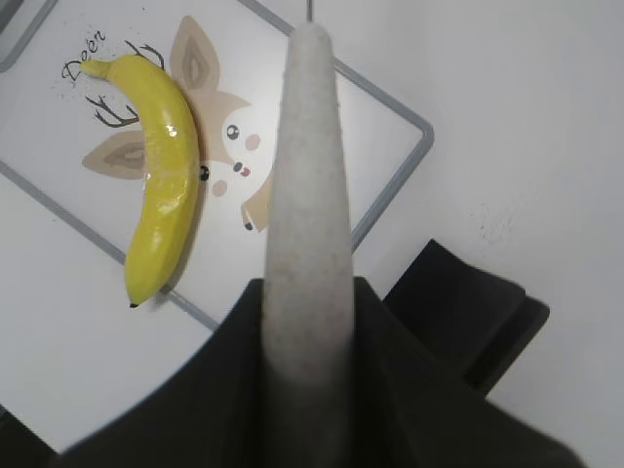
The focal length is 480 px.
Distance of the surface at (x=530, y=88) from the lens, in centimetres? 33.7
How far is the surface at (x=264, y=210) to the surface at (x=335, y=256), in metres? 0.264
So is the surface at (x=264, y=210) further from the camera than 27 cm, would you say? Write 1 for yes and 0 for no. 1
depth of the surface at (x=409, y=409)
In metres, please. 0.067
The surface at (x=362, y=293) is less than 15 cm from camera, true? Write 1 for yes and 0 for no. 1
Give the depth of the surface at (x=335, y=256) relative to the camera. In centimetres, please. 9.7
